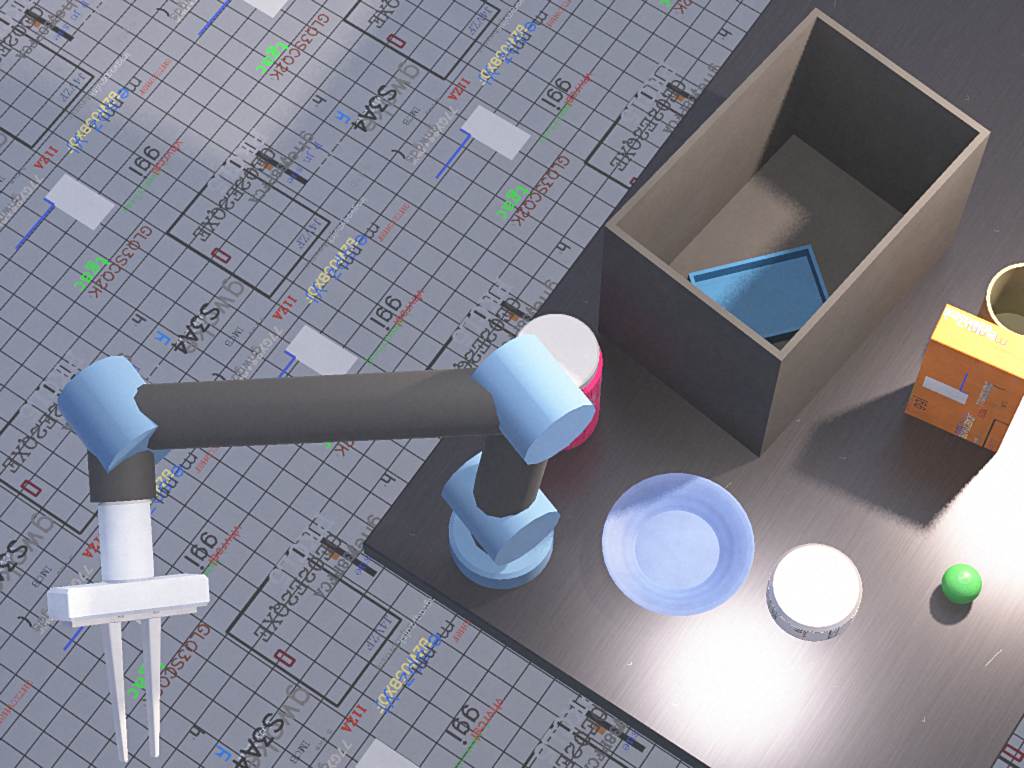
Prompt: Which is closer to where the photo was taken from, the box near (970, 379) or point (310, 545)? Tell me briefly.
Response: The box near (970, 379) is the nearer one.

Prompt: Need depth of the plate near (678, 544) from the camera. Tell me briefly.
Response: Depth: 2.29 m.

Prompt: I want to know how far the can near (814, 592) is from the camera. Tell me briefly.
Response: The depth is 2.24 m.

